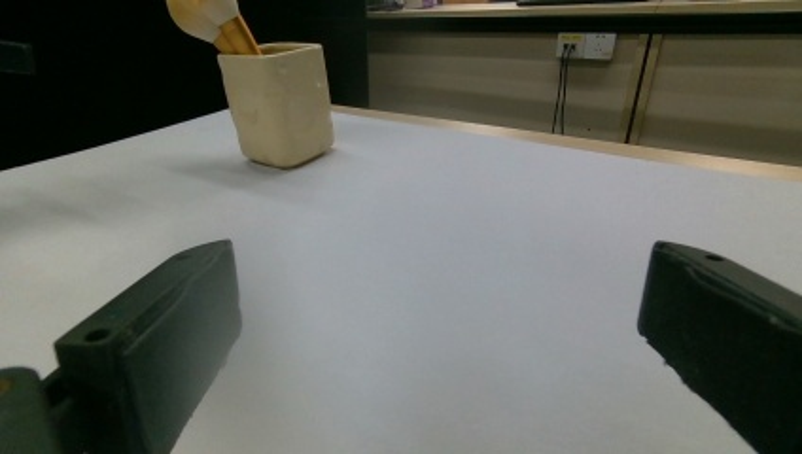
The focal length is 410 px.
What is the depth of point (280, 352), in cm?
20.2
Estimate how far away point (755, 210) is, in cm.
29.0
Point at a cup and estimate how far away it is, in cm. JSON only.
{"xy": [275, 80], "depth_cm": 36.7}
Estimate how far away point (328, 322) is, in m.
0.22
